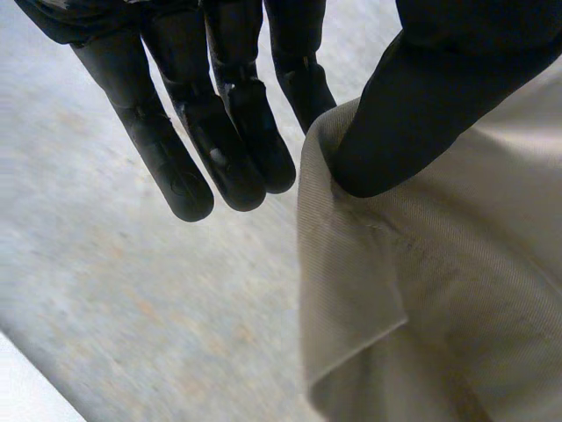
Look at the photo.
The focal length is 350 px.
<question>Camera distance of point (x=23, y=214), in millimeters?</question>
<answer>Roughly 753 mm.</answer>
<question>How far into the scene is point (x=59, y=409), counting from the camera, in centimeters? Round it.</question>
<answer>Roughly 65 cm.</answer>
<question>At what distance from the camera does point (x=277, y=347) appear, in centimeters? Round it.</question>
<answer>Roughly 71 cm.</answer>
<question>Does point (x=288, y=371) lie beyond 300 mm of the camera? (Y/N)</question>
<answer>Y.</answer>
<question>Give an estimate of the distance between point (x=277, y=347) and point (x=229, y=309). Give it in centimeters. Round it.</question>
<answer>Roughly 13 cm.</answer>
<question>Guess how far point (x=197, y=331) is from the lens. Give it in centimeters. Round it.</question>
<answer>Roughly 71 cm.</answer>
